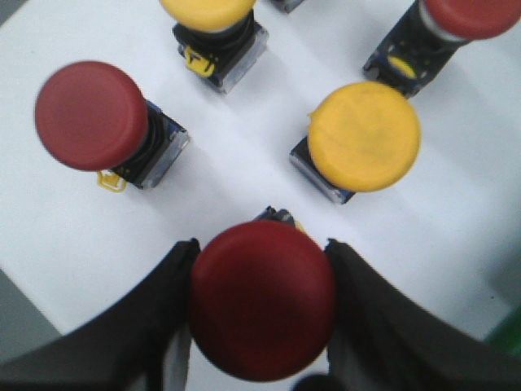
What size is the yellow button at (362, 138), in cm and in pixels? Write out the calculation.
Physical size ≈ 3.8 cm
Edge pixels: (325, 176), (403, 98)
Size in the image = √((403 − 325)² + (176 − 98)²) = 110 px
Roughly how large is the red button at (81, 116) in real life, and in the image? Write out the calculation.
Physical size ≈ 3.7 cm
Edge pixels: (35, 116), (146, 116)
Size in the image = 146 − 35 = 111 px
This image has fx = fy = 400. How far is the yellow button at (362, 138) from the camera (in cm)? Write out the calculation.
Depth = focal length × physical size / size in the image = 400 × 3.8 / 110 = 13.8 cm
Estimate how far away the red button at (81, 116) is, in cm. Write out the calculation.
Depth = focal length × physical size / size in the image = 400 × 3.7 / 111 = 13.3 cm
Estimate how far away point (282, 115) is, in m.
0.214
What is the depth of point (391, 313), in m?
0.075
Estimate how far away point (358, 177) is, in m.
0.136
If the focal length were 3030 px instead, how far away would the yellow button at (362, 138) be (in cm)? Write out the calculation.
Depth = focal length × physical size / size in the image = 3030 × 3.8 / 110 = 104.7 cm
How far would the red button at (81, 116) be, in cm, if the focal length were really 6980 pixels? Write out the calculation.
Depth = focal length × physical size / size in the image = 6980 × 3.7 / 111 = 232.7 cm
